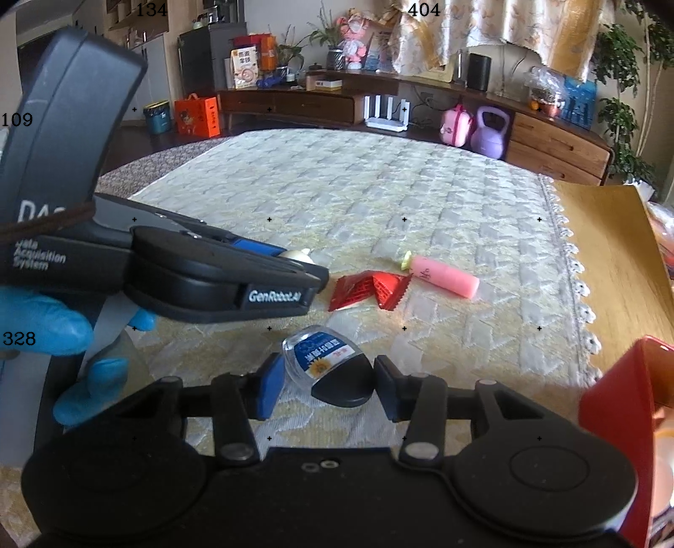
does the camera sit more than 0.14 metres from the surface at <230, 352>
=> Yep.
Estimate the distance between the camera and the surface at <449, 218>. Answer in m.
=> 0.30 metres.
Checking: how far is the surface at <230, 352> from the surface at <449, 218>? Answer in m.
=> 0.24 metres.
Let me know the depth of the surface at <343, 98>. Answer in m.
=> 1.52 metres.
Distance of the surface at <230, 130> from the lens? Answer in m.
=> 2.08 metres.
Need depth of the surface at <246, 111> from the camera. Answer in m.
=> 1.92 metres.
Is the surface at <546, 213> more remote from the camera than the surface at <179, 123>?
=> Nope.
